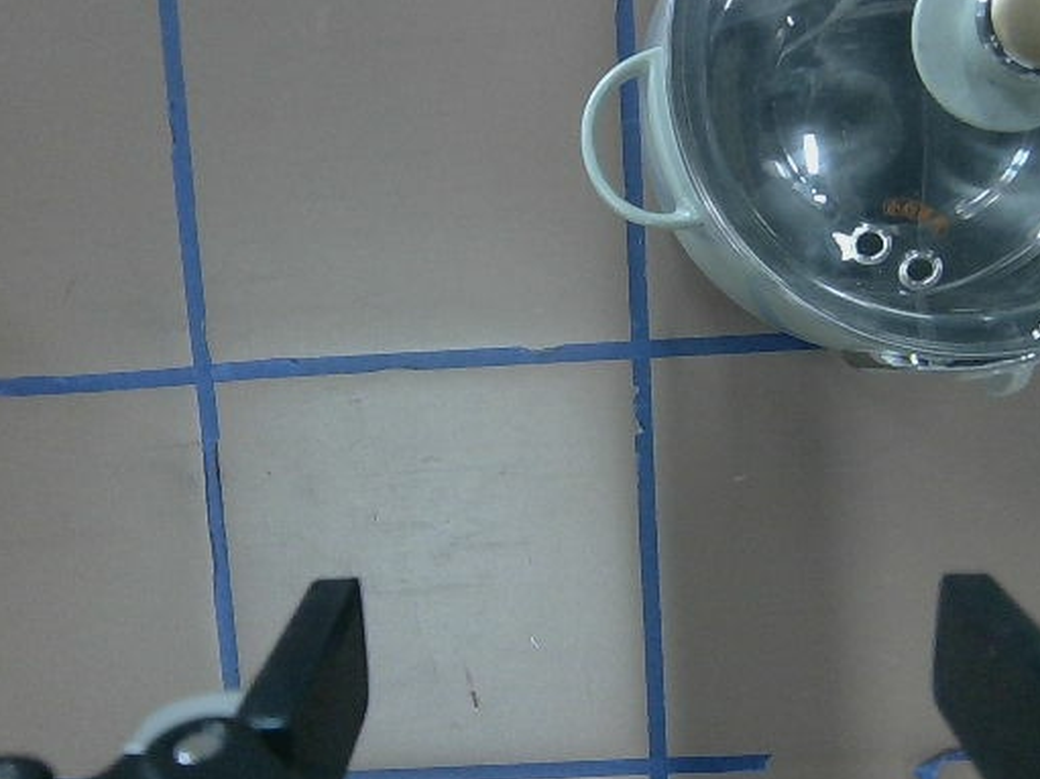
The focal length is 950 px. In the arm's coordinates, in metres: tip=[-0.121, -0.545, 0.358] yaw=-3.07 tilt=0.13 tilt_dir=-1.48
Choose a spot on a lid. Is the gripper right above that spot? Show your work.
Lid: pixel (941, 90)
Going straight down, the gripper lands at: (620, 389)
Gap right in the picture: about 0.112 m
Gap up in the picture: about 0.121 m
Picture right, in the arm's axes = (cos(yaw), sin(yaw)) = (cos(-3.07), sin(-3.07)) = (-0.997, -0.072)
Picture up, in the arm's axes = (-sin(yaw), cos(yaw)) = (0.072, -0.997)
Move = gap right * picture right + gap up * picture up = 0.112 * (-0.997, -0.072) + 0.121 * (0.072, -0.997) = (-0.103, -0.129) m
Target = tip + move = (-0.121, -0.545) + (-0.103, -0.129) = (-0.224, -0.674) m
Distance to move = sqrt((-0.103)^2 + (-0.129)^2) = 0.165 m
Lined up (within 0.02 m)? 0.165 >= 0.02, so no
